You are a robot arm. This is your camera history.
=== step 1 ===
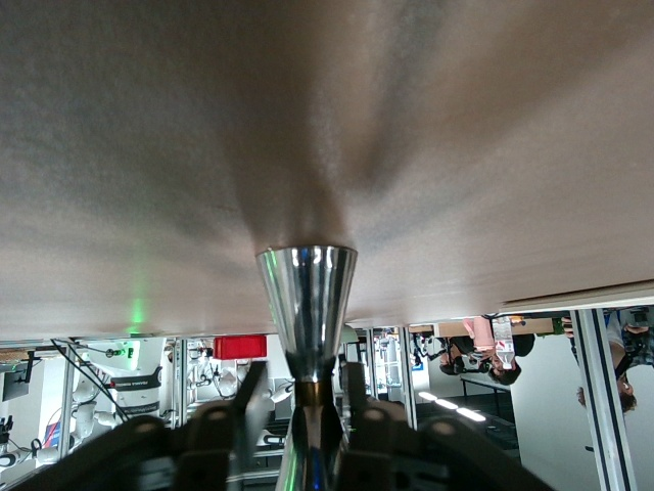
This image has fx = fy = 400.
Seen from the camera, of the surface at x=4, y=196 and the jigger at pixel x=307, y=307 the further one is the jigger at pixel x=307, y=307.
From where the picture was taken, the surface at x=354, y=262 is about 15.1 centimetres away.
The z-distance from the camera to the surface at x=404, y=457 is 10.5 centimetres.
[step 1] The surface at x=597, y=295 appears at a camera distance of 39.6 centimetres.
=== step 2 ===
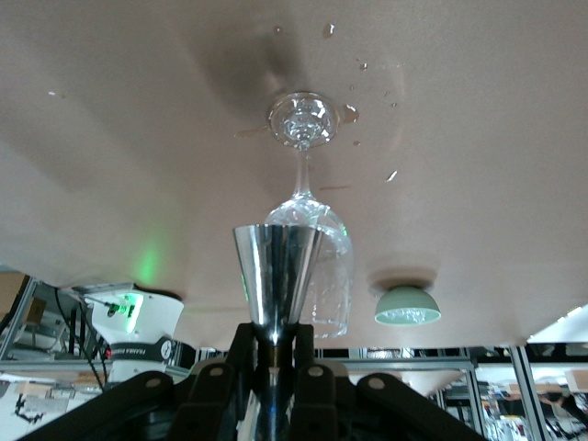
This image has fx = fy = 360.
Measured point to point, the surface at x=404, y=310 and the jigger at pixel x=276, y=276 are 64.5 centimetres apart.
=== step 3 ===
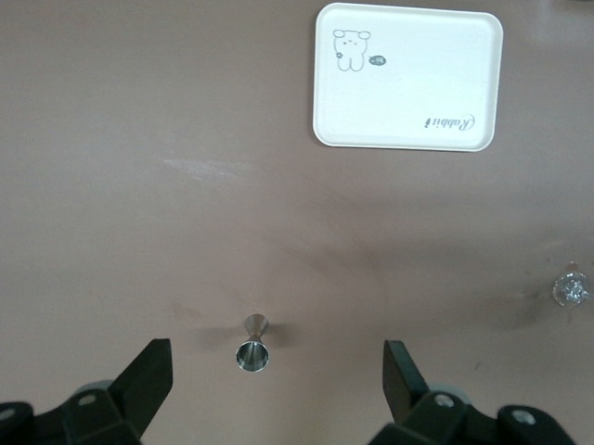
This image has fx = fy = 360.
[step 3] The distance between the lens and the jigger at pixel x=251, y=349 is 53.1 centimetres.
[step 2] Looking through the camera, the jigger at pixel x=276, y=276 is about 14.2 centimetres away.
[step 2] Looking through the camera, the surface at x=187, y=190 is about 44.6 centimetres away.
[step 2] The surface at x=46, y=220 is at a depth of 51.8 centimetres.
